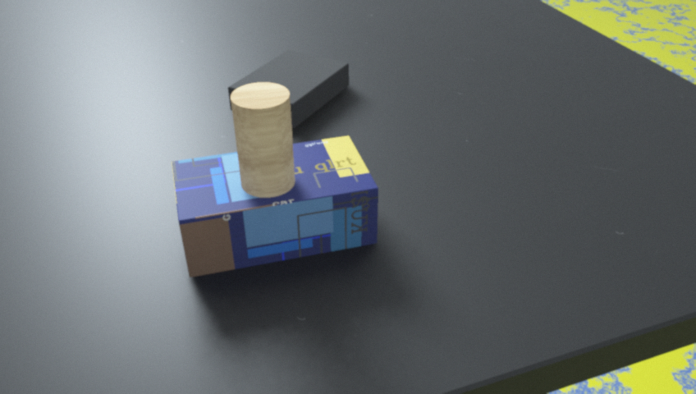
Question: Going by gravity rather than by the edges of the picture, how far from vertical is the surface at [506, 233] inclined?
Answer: 90 degrees.

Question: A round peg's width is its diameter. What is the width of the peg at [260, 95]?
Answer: 1.3 inches.

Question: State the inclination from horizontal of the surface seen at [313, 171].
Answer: 0 degrees.

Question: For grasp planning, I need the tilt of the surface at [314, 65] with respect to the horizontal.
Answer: 0 degrees.

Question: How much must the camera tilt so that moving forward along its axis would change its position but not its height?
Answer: 35 degrees.

